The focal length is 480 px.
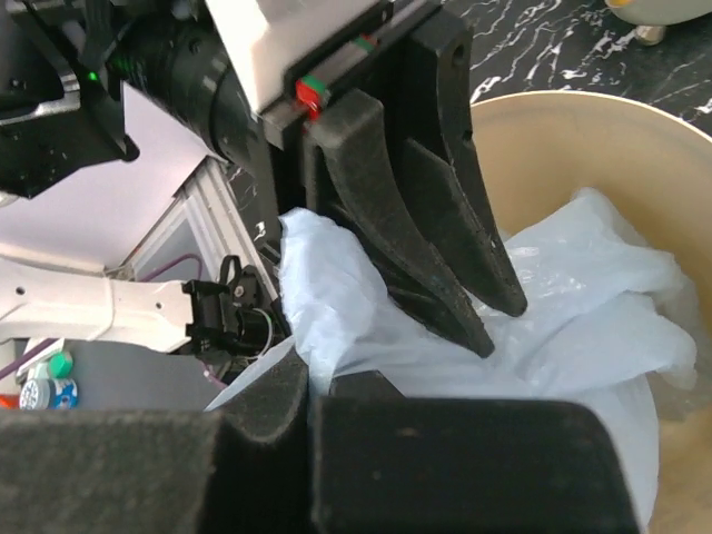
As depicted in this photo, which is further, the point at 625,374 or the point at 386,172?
the point at 625,374

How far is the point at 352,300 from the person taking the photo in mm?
115

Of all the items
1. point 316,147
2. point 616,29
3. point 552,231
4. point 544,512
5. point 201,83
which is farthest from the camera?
point 616,29

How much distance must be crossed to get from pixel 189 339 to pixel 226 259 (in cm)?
16.7

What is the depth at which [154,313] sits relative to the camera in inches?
18.43

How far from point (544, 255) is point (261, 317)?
1.385 feet

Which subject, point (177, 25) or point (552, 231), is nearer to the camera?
point (177, 25)

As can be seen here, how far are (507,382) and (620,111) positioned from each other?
13.7 centimetres

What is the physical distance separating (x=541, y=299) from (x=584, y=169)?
0.323 feet

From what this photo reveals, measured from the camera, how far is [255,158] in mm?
157

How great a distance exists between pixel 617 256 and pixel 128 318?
40.4cm

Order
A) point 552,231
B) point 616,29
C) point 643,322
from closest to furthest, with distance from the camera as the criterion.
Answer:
point 643,322 → point 552,231 → point 616,29

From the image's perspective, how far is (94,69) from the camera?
18.6 centimetres

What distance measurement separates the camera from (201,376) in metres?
0.684

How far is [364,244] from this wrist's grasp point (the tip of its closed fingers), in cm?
3.8

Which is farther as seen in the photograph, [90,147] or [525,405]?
[90,147]

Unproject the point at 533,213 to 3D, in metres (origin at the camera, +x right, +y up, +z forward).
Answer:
(0.119, 0.036, 0.325)

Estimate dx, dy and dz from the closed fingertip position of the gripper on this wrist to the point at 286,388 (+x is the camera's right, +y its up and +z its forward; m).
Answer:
(-0.004, -0.003, -0.062)

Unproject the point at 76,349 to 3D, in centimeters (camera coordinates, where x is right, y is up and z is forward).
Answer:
(-52.0, -15.4, 88.3)

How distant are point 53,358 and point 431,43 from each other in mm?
966

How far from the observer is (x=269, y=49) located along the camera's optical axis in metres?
0.128

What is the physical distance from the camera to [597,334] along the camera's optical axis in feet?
0.681

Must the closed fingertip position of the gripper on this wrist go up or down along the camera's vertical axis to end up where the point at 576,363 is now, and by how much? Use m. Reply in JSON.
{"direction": "down", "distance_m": 0.021}

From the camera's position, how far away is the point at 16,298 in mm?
377

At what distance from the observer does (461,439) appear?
0.104 feet

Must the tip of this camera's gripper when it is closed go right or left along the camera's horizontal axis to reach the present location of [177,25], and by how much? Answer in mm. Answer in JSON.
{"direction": "left", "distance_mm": 58}

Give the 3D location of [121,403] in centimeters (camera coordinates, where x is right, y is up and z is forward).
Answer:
(-38.3, -22.2, 77.7)
